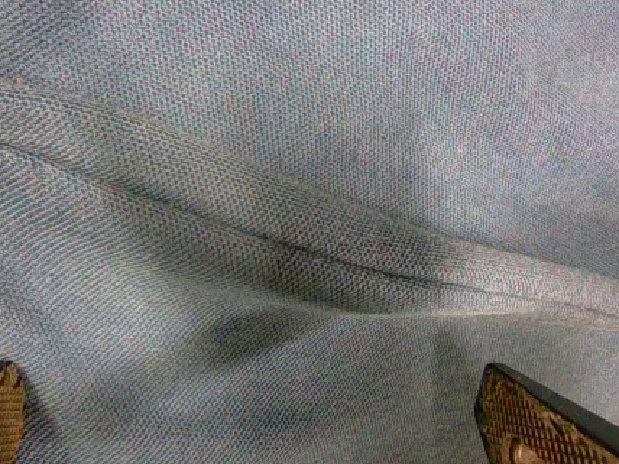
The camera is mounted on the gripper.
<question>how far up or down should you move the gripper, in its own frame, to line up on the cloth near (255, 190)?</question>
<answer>1.3 inches up</answer>
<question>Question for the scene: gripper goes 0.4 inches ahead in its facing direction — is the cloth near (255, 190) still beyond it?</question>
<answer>yes</answer>
